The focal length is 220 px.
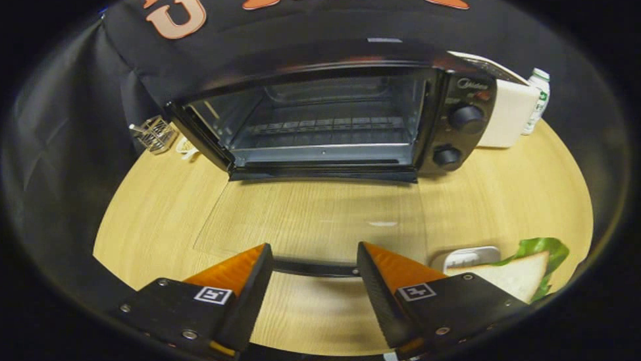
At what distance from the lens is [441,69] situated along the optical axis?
0.428 ft

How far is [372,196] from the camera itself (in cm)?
28.3

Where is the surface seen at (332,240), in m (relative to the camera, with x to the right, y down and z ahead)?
(0.015, 0.087, 0.264)

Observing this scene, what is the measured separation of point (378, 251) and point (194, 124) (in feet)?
0.92

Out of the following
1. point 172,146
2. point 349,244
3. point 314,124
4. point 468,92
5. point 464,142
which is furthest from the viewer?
point 172,146

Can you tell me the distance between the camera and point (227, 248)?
283 millimetres

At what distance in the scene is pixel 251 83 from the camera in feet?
0.62

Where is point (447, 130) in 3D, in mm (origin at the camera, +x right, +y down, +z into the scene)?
(125, -55, 179)

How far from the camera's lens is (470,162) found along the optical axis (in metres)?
0.27

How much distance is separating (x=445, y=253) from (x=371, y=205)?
4.91 inches

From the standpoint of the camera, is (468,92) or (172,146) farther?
(172,146)

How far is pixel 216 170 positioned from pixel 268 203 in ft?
0.54

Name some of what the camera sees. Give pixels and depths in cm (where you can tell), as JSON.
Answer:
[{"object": "white box-like appliance", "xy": [512, 112]}, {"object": "dark handle bar", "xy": [314, 269], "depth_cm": 24.8}, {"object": "small wire basket", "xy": [153, 133]}, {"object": "glass door", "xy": [308, 217]}, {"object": "wooden counter", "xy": [518, 197]}, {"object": "black toaster oven", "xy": [321, 118], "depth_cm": 36.8}]

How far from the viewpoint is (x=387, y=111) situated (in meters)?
0.34

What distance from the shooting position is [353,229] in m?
0.27

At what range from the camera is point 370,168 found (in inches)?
10.88

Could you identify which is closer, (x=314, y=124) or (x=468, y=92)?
(x=468, y=92)

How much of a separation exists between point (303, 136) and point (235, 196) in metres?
0.16
